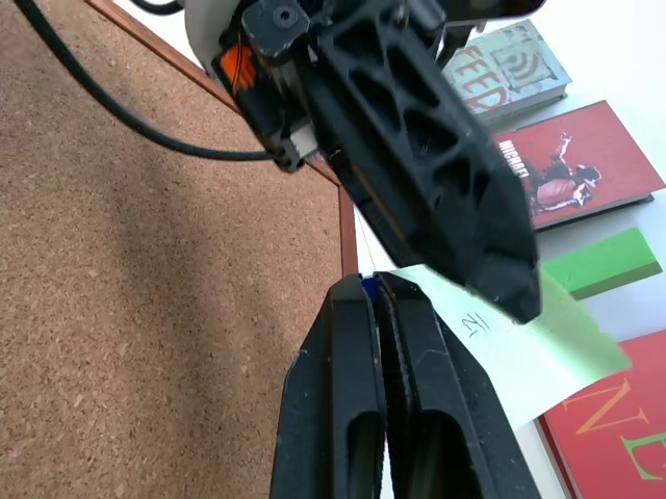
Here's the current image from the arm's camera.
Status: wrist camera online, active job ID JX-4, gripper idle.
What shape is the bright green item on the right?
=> It is a rectangular block.
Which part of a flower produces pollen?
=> The anther
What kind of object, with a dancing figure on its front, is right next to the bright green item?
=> Book
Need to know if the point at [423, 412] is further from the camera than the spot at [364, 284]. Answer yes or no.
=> no
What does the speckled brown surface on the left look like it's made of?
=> It looks like it is made of cork.
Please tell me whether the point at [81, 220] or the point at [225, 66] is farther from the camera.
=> the point at [81, 220]
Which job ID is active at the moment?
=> The active job ID is JX-4.
